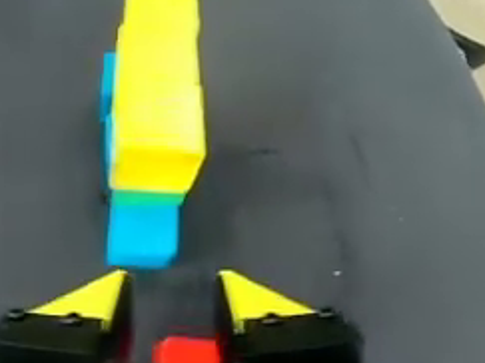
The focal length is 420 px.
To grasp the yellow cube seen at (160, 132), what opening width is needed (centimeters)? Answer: 3.1
